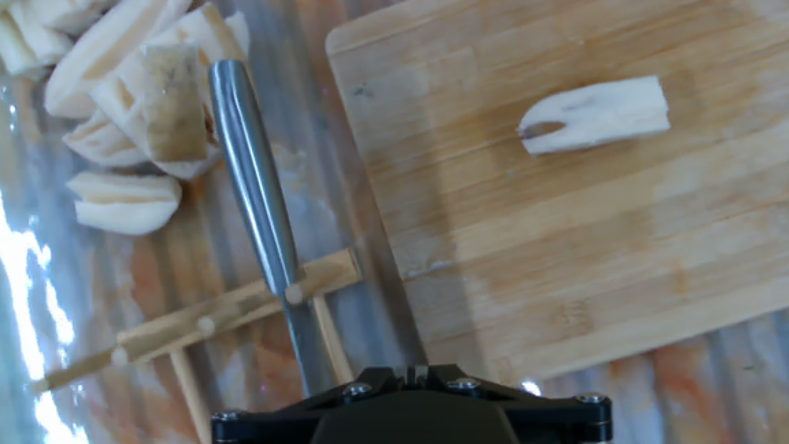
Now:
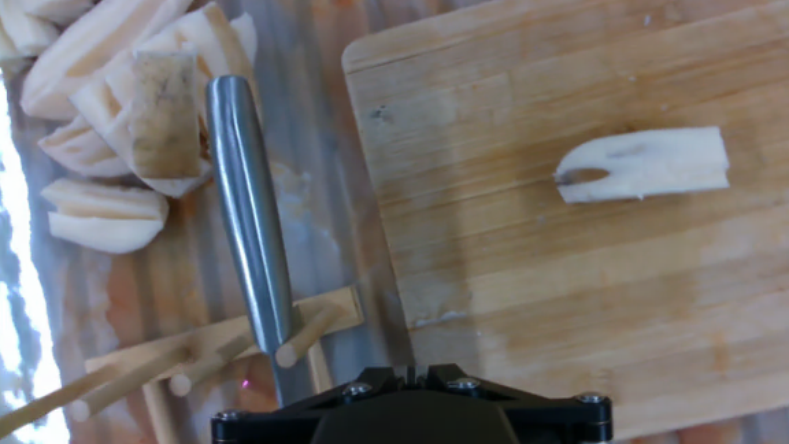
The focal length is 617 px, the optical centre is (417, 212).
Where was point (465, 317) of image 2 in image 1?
[451, 265]
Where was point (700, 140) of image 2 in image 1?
[641, 88]
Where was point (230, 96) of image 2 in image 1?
[229, 75]
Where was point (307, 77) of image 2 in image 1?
[296, 65]
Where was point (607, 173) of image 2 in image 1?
[563, 125]
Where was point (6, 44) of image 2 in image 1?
[27, 55]
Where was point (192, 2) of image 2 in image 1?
[190, 5]
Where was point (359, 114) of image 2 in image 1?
[344, 93]
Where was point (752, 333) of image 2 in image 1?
[705, 258]
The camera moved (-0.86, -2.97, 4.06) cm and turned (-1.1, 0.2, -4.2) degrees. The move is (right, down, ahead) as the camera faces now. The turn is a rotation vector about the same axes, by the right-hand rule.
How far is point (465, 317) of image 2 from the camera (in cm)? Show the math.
Match in image 1: (451, 265)
Lens distortion: small
With the camera's turn undone = (451, 265) rotated by (1.1, -0.2, 4.2) degrees = (445, 255)
Shift in y = 255 - 317 = -62 px
Pixels from centre = 255 - 212 = 43 px
Depth = (focal length * move down - pixels from centre * move ahead) / shift = (617 * (-2.97) - 43 * 4.06) / (-62) = (-1832.49 - 174.58) / (-62) = -2007.07 / (-62) = 32.4 cm
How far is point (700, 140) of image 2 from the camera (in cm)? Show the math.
Match in image 1: (641, 88)
Lens distortion: small
With the camera's turn undone = (641, 88) rotated by (1.1, -0.2, 4.2) degrees = (648, 93)
Shift in x = 648 - 700 = -52 px
Pixels from centre = 648 - 417 = 231 px
Depth = (focal length * move right - pixels from centre * move ahead) / shift = (617 * (-0.86) - 231 * 4.06) / (-52) = (-530.62 - 937.86) / (-52) = -1468.48 / (-52) = 28.2 cm
